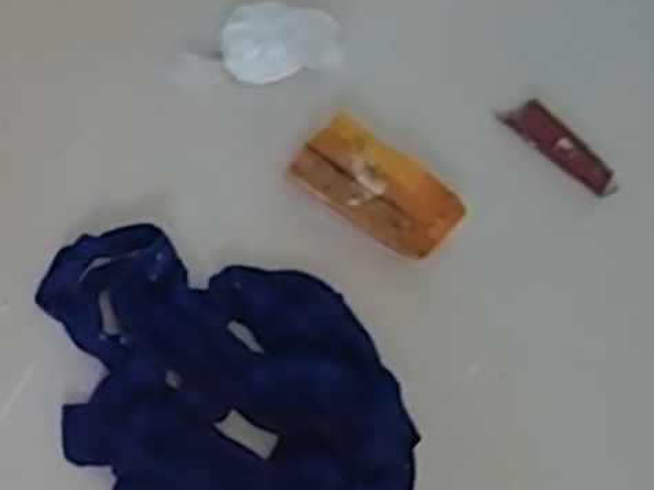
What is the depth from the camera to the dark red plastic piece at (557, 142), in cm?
103.9
